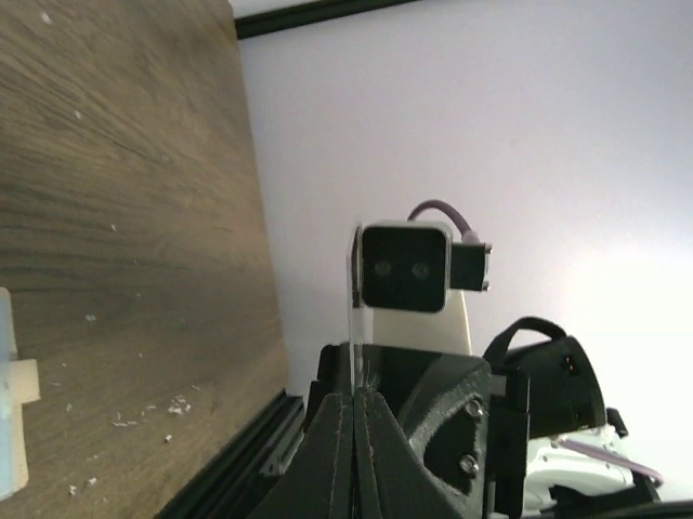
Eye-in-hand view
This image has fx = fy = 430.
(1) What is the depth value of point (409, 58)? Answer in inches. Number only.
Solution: 32.2
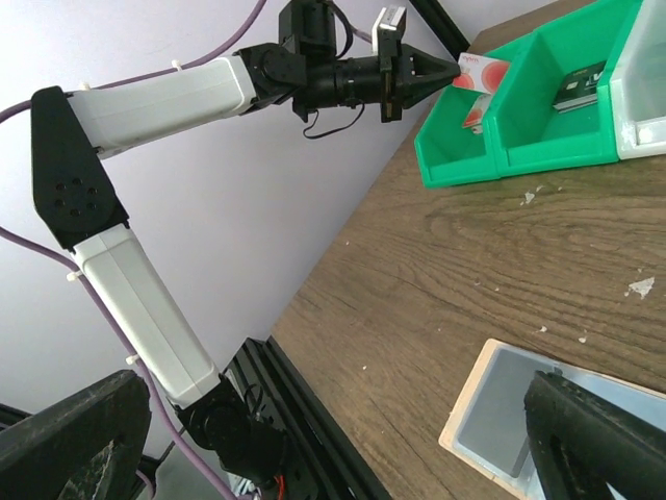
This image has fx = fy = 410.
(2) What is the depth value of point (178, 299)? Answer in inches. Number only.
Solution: 28.3
